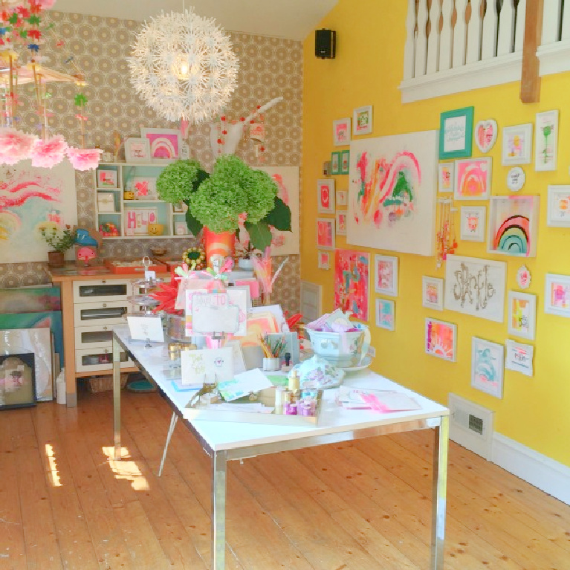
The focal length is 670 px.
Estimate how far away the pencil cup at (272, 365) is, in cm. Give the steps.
Edges: (262, 364), (280, 364)
Physical size: about 7.1 cm
Size in the image = 280 - 262 = 18 px
Distance from the camera = focal length * physical size / size in the image = 670 * 7.1 / 18 = 264.3 cm
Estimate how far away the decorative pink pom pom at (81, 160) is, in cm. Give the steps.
Edges: (66, 155), (100, 157)
Physical size: about 12.3 cm
Size in the image = sqrt((100 - 66)^2 + (157 - 155)^2) = 34 px
Distance from the camera = focal length * physical size / size in the image = 670 * 12.3 / 34 = 242.4 cm
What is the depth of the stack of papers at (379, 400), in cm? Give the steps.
Edges: (337, 398), (418, 403)
Physical size: about 29.1 cm
Size in the image = sqrt((418 - 337)^2 + (403 - 398)^2) = 81 px
Distance from the camera = focal length * physical size / size in the image = 670 * 29.1 / 81 = 240.7 cm
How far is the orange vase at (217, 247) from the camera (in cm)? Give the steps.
Edges: (207, 228), (207, 266)
Physical size: about 17.3 cm
Size in the image = 266 - 228 = 38 px
Distance from the camera = focal length * physical size / size in the image = 670 * 17.3 / 38 = 305.0 cm
